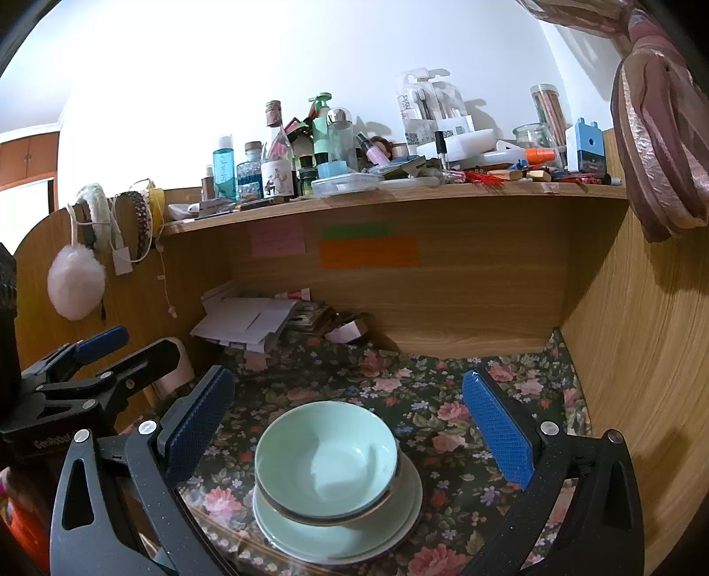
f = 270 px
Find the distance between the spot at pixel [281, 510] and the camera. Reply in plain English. Estimated at 18.6 centimetres.
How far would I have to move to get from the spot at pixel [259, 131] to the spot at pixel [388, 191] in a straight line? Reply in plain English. 44.5 centimetres
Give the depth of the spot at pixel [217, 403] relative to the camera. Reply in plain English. I'd say 9.1 centimetres.
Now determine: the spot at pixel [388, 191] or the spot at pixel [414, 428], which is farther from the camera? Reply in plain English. The spot at pixel [414, 428] is further.
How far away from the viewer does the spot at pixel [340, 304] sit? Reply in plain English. Close to 60.6 centimetres.
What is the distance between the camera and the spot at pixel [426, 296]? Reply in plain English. The camera is 53.7 centimetres from the spot at pixel [426, 296].
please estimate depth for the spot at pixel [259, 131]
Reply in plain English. Roughly 53.7 centimetres.
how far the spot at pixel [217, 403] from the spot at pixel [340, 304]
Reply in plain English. Looks like 51.7 centimetres.
